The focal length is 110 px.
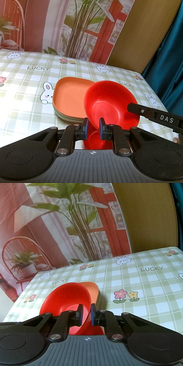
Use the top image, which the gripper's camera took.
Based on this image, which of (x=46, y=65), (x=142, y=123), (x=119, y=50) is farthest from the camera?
(x=119, y=50)

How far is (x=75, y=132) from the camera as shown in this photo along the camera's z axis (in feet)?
0.311

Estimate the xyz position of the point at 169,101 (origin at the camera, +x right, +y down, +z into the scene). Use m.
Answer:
(0.467, 0.055, 0.509)

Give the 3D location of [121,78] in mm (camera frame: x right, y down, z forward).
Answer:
(149, -67, 514)

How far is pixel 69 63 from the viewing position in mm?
455

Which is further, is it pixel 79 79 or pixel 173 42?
pixel 173 42

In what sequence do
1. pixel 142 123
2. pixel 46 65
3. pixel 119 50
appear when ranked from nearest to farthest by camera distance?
1. pixel 142 123
2. pixel 46 65
3. pixel 119 50

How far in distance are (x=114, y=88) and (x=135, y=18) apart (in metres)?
0.474

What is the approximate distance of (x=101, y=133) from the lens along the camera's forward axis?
10.2 cm

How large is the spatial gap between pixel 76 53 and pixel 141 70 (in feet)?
1.485

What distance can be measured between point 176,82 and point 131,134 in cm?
62.6

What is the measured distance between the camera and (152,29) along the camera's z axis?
47.1 cm

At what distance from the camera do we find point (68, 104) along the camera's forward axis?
27.9 centimetres

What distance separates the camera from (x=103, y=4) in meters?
0.365

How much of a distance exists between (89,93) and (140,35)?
531 millimetres

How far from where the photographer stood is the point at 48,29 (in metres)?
0.410

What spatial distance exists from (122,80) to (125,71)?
0.127 metres

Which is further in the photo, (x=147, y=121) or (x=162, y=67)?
(x=162, y=67)

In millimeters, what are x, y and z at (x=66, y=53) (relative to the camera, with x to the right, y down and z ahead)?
(-133, -199, 531)

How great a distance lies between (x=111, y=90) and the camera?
0.211 metres

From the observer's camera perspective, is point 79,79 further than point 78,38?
No

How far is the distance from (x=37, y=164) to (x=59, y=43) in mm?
536

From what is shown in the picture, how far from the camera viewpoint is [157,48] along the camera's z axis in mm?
574
